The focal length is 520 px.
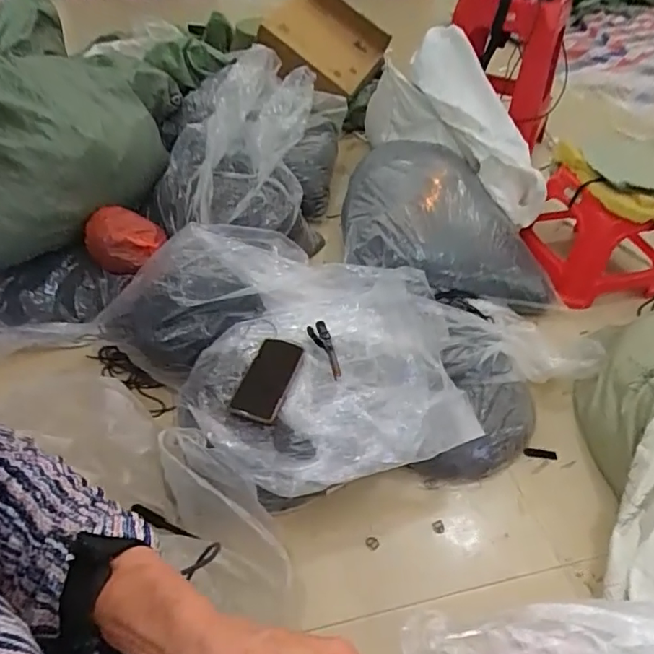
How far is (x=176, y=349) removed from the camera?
0.986m

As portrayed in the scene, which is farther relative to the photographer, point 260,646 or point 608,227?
point 608,227

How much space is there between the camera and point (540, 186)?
1.410 metres

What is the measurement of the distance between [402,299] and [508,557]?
0.515m

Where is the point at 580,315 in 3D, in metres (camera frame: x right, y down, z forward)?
(0.636, -0.027, 1.321)

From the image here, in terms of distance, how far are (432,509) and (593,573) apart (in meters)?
0.275

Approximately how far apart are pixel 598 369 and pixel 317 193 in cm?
85.8

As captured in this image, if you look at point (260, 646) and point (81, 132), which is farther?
point (81, 132)

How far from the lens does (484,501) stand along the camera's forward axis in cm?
92.9

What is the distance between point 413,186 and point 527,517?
86.1cm

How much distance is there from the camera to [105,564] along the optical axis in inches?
11.09

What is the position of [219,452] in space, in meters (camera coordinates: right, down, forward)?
(-0.163, 0.192, 0.788)

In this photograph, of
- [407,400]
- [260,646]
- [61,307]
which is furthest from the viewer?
[61,307]

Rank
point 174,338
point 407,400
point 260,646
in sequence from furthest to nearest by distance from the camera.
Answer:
point 174,338 > point 407,400 > point 260,646

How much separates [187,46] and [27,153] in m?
0.752

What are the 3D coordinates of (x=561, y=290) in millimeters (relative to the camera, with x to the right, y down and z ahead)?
(608, -93, 1366)

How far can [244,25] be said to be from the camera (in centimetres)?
190.5

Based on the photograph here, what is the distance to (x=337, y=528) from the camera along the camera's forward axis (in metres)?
0.876

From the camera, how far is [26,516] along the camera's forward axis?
30.6cm

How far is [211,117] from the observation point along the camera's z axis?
1.394 metres

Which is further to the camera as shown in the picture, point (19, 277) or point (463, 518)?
point (19, 277)

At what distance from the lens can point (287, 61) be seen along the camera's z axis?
6.411 feet

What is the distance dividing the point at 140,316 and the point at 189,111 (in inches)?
27.62
